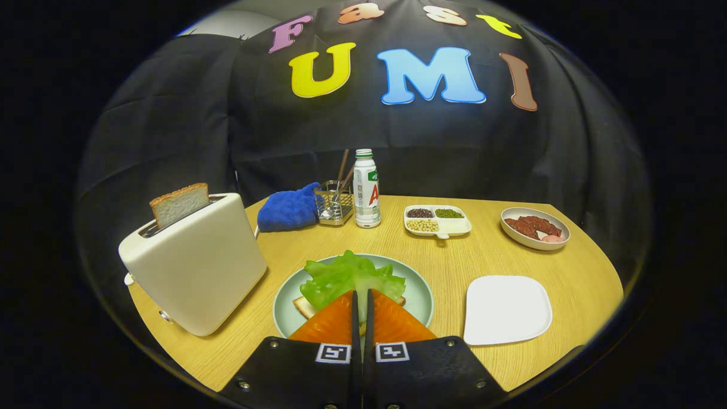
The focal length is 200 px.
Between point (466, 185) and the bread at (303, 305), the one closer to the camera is the bread at (303, 305).
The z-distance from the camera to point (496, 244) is 364 mm.
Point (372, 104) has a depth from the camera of 651 mm.
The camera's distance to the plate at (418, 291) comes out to 244 mm.
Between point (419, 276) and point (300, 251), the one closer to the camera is point (419, 276).
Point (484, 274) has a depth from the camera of 279 mm.
